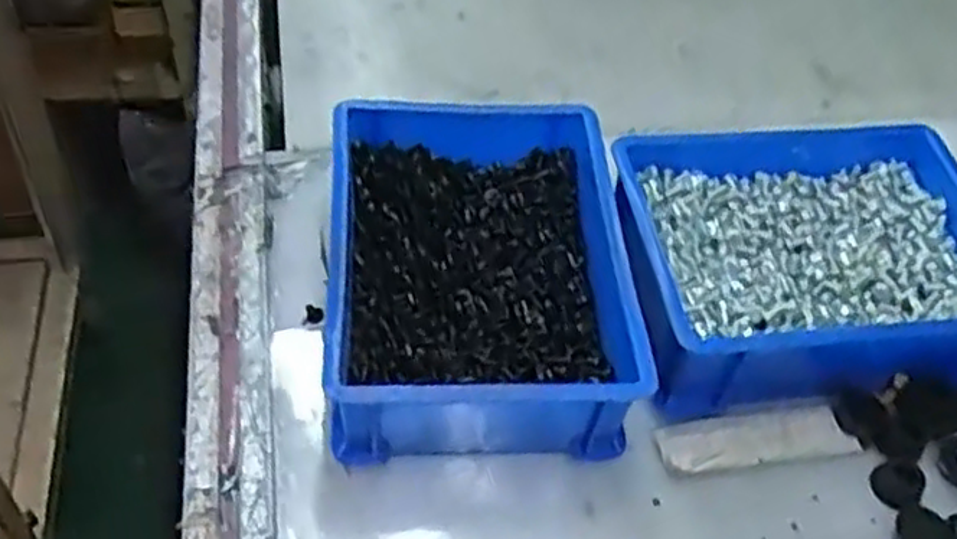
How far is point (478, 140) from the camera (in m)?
0.452
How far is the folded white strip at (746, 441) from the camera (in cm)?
47.0
